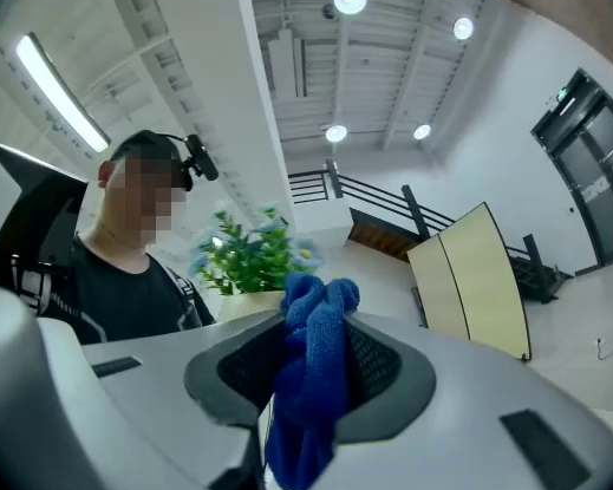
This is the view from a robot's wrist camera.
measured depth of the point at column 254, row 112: 3.5 feet.
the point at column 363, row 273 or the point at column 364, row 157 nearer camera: The point at column 363, row 273.
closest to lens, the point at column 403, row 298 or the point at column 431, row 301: The point at column 431, row 301.
